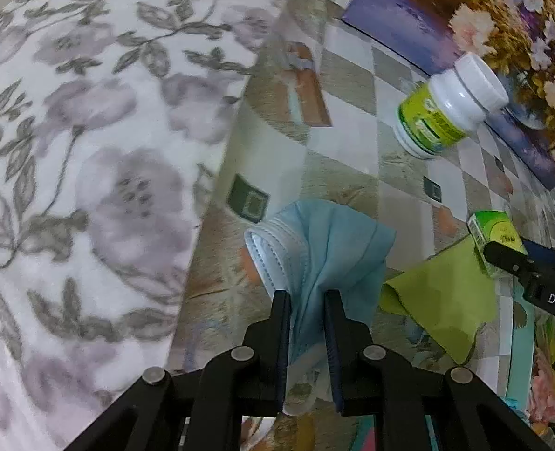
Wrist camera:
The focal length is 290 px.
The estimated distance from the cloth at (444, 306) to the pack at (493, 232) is 0.081 m.
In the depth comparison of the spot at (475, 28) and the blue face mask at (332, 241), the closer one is the blue face mask at (332, 241).
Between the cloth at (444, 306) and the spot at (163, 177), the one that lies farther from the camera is the cloth at (444, 306).
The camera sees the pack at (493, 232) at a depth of 0.197 m.
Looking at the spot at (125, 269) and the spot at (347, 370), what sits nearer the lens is the spot at (347, 370).
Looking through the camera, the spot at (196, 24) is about 0.195 m away.
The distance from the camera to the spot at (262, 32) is 0.219 m.
